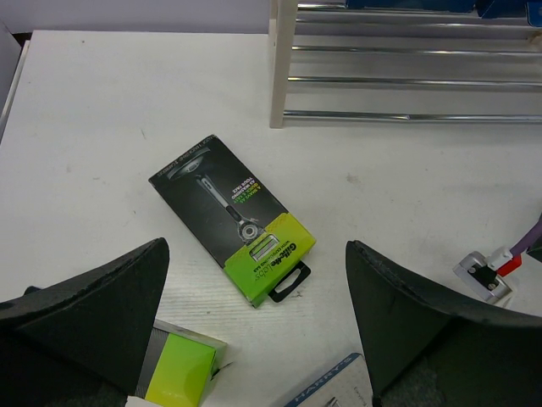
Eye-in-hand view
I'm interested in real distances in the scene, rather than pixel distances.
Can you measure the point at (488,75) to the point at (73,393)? 64.3 cm
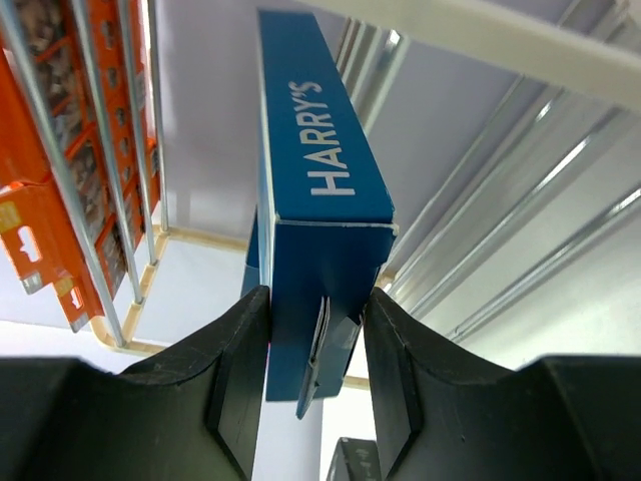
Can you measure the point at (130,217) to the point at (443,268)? 35.0 cm
